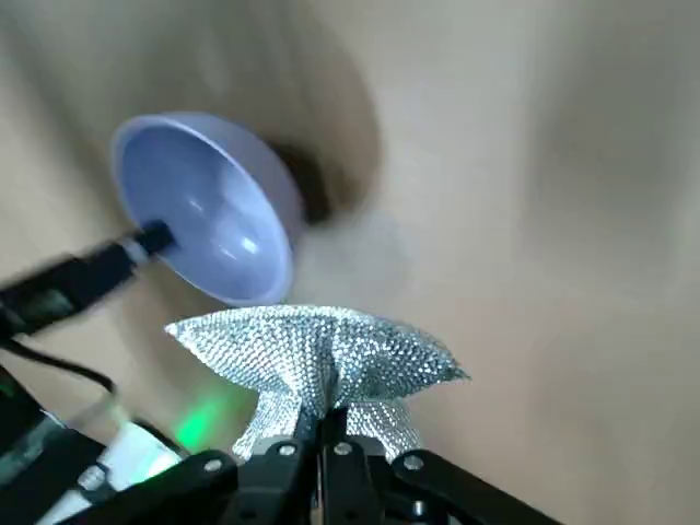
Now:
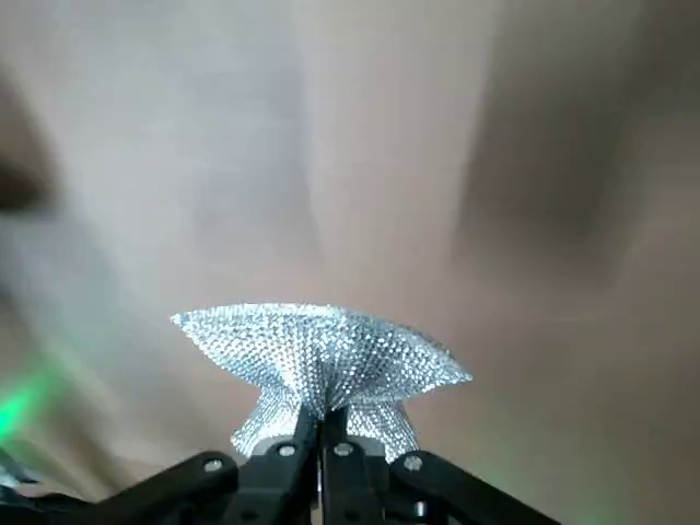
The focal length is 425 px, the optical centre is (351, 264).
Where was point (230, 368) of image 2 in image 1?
moved
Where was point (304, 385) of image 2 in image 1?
moved
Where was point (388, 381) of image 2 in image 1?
moved
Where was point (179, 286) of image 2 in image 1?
[444, 257]
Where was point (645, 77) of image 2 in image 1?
out of view
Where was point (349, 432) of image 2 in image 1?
moved
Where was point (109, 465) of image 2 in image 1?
hidden
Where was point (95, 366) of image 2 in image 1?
hidden
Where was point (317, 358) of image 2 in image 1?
moved
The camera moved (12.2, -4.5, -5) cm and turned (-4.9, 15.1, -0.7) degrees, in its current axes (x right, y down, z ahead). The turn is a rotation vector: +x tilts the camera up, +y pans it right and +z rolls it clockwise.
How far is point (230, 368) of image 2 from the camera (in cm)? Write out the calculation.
In image 1: it moved, so can't triangulate
Estimated depth ≈ 14.0 cm
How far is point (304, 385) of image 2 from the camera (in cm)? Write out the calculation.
In image 1: it moved, so can't triangulate
Estimated depth ≈ 13.2 cm
